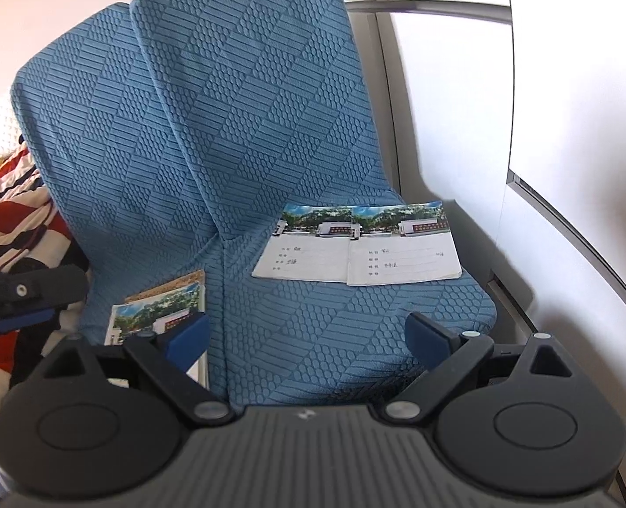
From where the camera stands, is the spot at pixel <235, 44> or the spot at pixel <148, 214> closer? spot at pixel <235, 44>
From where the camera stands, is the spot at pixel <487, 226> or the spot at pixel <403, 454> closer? spot at pixel <403, 454>
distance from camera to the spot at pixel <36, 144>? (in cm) 48.2
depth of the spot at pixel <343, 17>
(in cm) 45.2
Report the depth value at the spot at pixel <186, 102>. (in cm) 48.6
